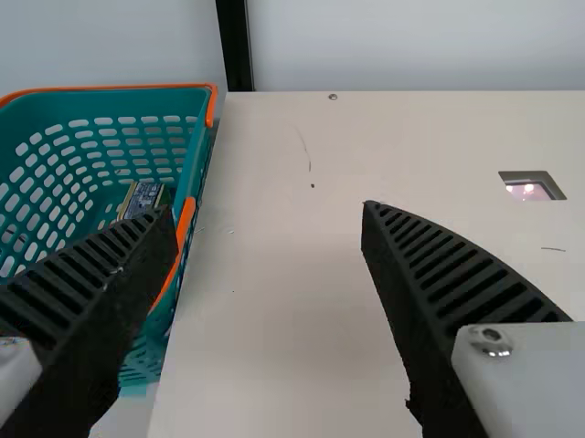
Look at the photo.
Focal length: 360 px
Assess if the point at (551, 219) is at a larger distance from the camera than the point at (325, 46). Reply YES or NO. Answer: NO
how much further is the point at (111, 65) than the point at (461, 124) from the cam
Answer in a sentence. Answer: It's 8.1 cm deeper.
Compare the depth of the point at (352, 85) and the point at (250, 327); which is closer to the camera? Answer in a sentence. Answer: The point at (250, 327) is closest.
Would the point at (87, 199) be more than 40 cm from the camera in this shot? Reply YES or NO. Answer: YES
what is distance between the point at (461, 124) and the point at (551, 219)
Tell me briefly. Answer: Looks like 18.4 cm.
